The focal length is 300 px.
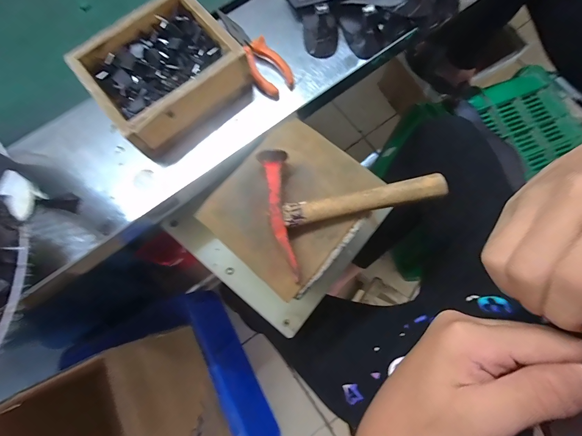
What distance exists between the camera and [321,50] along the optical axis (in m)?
0.429

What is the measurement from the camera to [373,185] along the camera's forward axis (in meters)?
0.364

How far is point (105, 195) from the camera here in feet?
1.293

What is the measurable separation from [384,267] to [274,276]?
86.3cm

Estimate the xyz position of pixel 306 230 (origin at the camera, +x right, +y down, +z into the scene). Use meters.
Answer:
(0.018, 0.014, 0.343)

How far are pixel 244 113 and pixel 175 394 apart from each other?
573 mm

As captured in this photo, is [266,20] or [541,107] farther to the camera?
[541,107]

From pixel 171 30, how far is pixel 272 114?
17.5cm

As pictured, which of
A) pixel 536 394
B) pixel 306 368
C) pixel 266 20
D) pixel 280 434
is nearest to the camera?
pixel 536 394

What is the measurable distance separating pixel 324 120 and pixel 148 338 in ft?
3.403

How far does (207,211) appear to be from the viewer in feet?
1.139

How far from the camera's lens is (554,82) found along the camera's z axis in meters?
0.648

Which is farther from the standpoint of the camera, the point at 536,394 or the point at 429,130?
the point at 429,130

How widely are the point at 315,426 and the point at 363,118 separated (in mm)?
1168

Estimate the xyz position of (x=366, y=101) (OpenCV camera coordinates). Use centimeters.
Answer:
(32.8, -50.6, 128.1)

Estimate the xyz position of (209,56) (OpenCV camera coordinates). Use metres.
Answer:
(-0.109, -0.217, 0.398)

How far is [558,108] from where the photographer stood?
0.650 m

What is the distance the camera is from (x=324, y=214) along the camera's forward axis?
0.328 m

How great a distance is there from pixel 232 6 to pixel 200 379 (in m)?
0.801

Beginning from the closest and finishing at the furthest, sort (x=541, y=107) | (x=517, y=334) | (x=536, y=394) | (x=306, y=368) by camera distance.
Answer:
(x=536, y=394)
(x=517, y=334)
(x=306, y=368)
(x=541, y=107)

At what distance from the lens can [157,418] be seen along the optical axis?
515 millimetres

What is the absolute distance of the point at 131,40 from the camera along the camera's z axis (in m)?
0.397

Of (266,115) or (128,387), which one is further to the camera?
(128,387)
